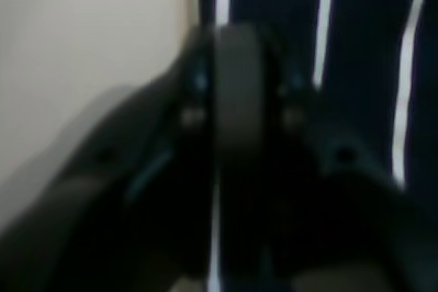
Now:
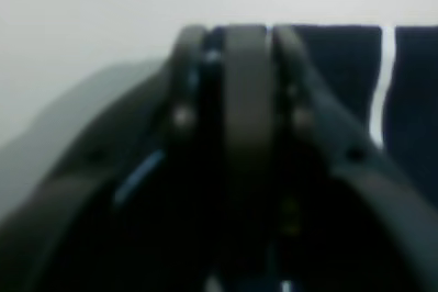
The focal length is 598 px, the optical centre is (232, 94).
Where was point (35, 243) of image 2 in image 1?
on the gripper
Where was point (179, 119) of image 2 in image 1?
on the gripper
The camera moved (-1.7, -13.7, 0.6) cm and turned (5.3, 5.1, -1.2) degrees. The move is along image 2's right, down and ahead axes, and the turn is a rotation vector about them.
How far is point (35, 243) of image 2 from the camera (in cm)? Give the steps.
In image 1: it moves with the camera, so can't triangulate
Depth ≈ 6.8 cm
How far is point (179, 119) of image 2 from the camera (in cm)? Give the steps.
In image 1: it moves with the camera, so can't triangulate
Depth ≈ 9.3 cm
